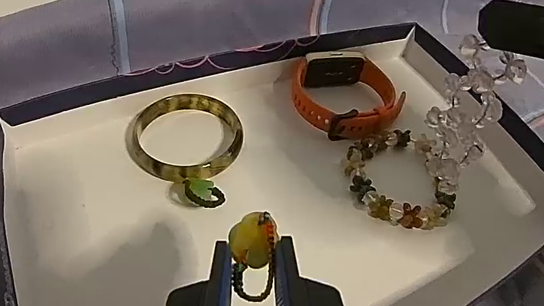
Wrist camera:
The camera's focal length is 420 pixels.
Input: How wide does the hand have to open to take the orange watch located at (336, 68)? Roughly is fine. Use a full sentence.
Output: The true width of the orange watch located at (336, 68) is 0.07 m.
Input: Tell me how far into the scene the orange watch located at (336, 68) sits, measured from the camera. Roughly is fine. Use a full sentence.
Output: The camera is separated from the orange watch located at (336, 68) by 0.27 m.
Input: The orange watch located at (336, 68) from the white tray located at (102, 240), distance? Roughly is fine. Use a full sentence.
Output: The direct distance between the orange watch located at (336, 68) and the white tray located at (102, 240) works out to 0.18 m.
